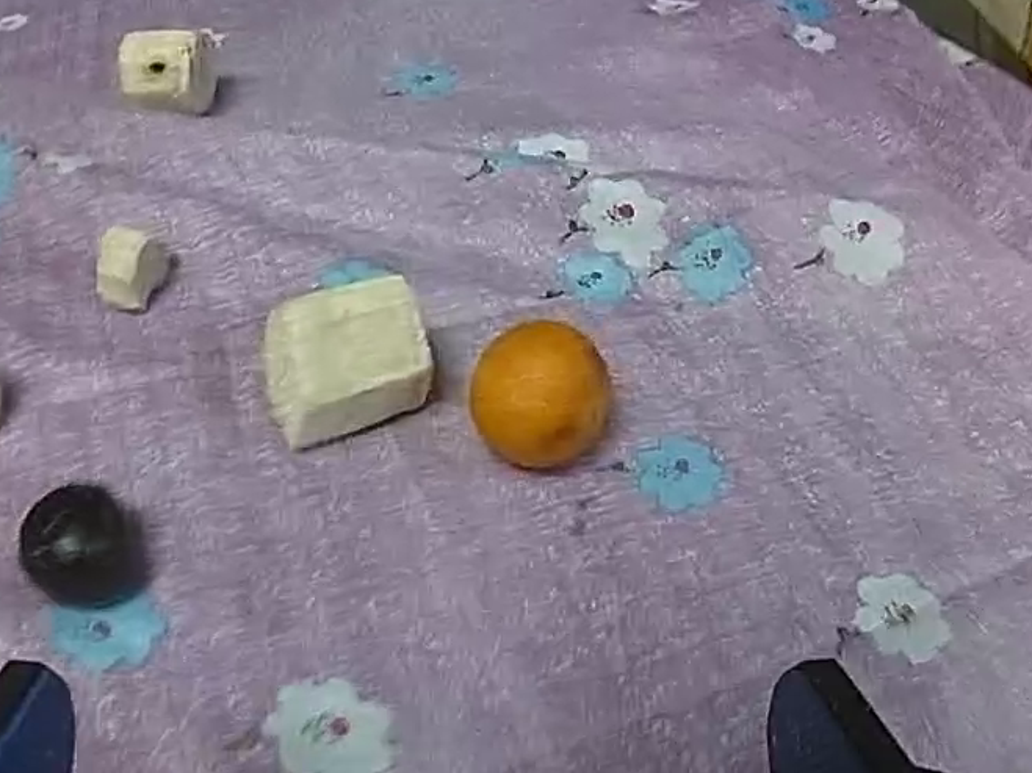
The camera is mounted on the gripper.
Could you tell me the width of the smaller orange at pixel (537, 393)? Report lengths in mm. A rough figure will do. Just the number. 29
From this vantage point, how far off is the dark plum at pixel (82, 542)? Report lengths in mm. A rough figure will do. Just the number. 173
